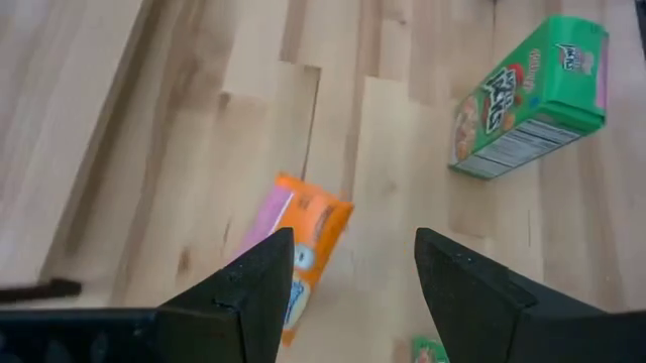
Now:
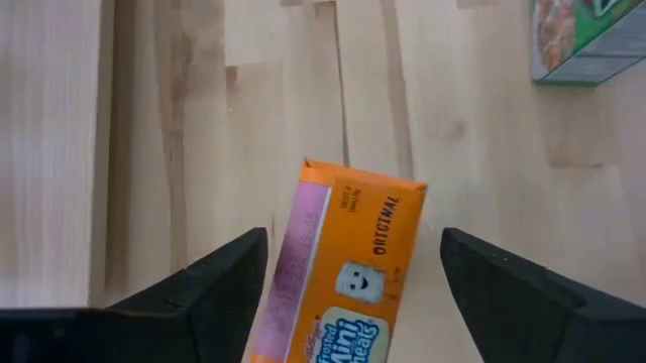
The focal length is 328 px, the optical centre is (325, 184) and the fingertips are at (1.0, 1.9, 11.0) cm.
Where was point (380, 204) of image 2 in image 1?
[322, 208]
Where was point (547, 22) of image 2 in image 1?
[462, 128]
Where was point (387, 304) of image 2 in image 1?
[313, 271]
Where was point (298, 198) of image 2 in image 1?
[272, 196]
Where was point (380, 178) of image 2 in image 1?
[326, 193]
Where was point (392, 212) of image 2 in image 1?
[328, 216]
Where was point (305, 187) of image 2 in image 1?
[279, 189]
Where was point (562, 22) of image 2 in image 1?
[469, 131]
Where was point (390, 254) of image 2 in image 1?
[321, 242]
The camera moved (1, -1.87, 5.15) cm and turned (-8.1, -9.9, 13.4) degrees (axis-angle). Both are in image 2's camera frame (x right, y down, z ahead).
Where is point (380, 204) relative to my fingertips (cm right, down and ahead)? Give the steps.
Match in image 1: (322, 208)
Lens distortion: small
Corrected for the turn = (322, 208) rotated by (8.1, 9.9, -13.4) degrees = (379, 155)
Shift in y = 155 - 204 = -49 px
Pixels from centre = 155 - 184 = -29 px
Depth = (focal length · move down - pixels from centre · move ahead) / shift = (328 · (-1.87) - (-29) · 5.15) / (-49) = (-613.36 - (-149.35)) / (-49) = -464.01 / (-49) = 9.5 cm
Right of the camera = (x - centre x) · depth / focal length = (380 - 325) · 9.5 / 328 = 1.6 cm
Down from the camera = (y - centre y) · depth / focal length = (204 - 184) · 9.5 / 328 = 0.6 cm
Offset = (right, down, depth) - fingertips = (1.6, 0.6, 9.5) - (1.0, 1.9, 11.0) = (0.6, -1.3, -1.5) cm
Between the fingers? maybe
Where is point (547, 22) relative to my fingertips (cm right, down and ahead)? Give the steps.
Match in image 1: (462, 128)
Lens distortion: small, but the shift is too small to rely on once the turn is undone
Depth by eye ≈ 20.6 cm
Right of the camera ≈ 14.1 cm
Down from the camera ≈ -10.3 cm
Offset = (right, down, depth) - fingertips = (14.1, -10.3, 20.6) - (1.0, 1.9, 11.0) = (13.1, -12.2, 9.6) cm
Between the fingers? no
